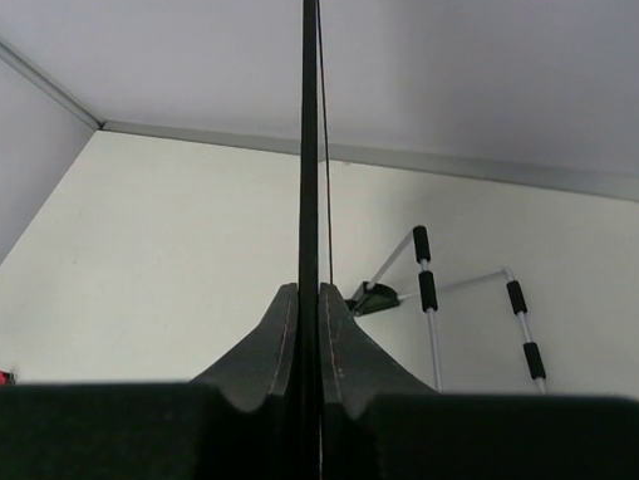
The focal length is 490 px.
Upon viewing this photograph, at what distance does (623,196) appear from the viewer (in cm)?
40.6

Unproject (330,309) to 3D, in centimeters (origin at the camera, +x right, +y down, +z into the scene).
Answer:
(0.3, 1.7, 11.8)

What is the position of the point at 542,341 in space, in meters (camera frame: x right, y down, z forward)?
(0.171, 0.078, 0.376)

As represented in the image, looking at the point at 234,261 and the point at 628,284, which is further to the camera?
the point at 234,261

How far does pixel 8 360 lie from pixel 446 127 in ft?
2.40

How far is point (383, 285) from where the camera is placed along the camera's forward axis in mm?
452

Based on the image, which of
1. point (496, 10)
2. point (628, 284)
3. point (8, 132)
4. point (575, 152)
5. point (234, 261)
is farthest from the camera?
point (8, 132)

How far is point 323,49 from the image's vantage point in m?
0.47

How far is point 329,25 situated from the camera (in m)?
0.43

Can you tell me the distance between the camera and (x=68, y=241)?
2.785ft

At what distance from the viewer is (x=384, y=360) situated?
0.291ft

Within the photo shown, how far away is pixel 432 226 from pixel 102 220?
0.59m

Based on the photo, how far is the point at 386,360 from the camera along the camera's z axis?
89 millimetres

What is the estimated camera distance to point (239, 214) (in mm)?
644

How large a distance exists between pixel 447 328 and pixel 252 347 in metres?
0.35

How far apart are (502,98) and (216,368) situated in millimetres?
389

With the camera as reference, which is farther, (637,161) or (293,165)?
(293,165)

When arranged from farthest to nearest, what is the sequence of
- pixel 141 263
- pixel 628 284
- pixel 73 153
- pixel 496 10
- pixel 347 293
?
pixel 73 153, pixel 141 263, pixel 347 293, pixel 628 284, pixel 496 10

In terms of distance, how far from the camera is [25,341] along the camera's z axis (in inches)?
29.80

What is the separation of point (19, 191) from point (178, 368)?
0.69m

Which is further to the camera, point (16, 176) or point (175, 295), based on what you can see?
point (16, 176)

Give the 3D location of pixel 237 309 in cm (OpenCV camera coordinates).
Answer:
(-9.3, 7.9, 55.6)

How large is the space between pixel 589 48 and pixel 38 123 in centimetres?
103.2
